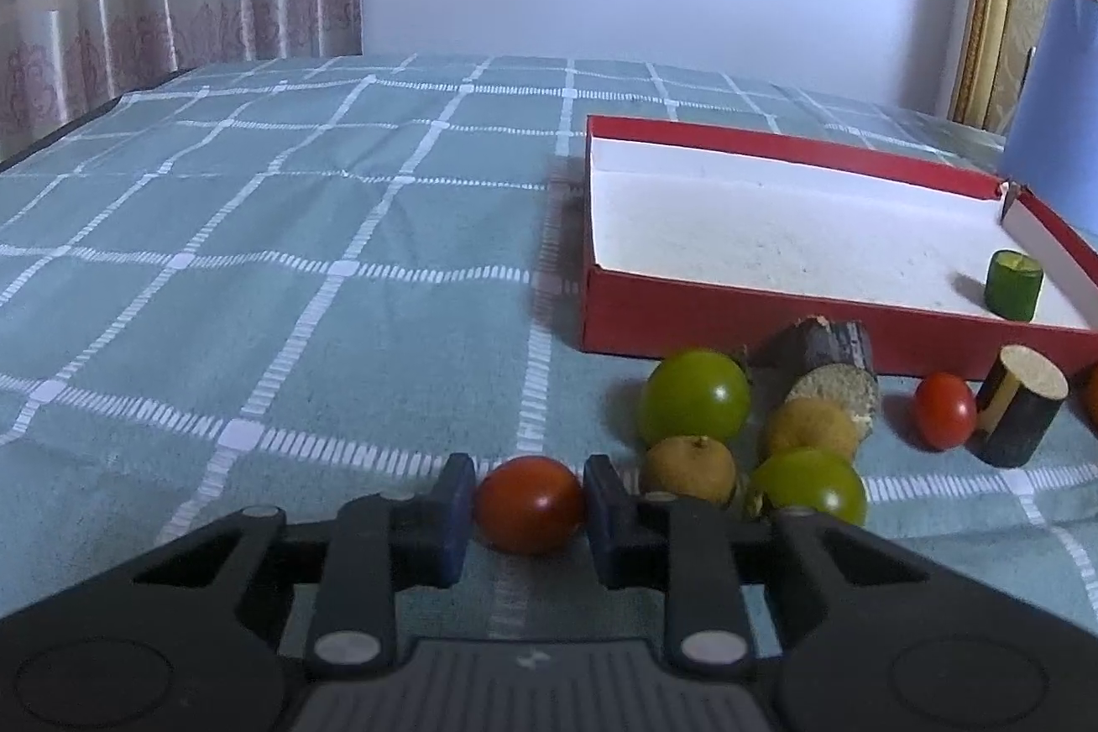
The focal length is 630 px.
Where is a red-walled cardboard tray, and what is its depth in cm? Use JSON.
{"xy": [718, 234], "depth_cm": 30.6}
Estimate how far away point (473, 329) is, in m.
0.234
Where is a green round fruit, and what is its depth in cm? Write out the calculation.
Pixel: (696, 394)
Opposite edges: (639, 401), (750, 392)
Size in pixels = √((750 − 639)² + (401 − 392)²) = 111 px
True size ≈ 3.3 cm
Distance from the camera = focal length × true size ÷ size in pixels = 630 × 3.3 ÷ 111 = 18.7 cm
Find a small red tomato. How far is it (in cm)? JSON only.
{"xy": [943, 401], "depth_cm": 18.2}
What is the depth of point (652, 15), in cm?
105.7
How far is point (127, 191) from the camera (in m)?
0.338
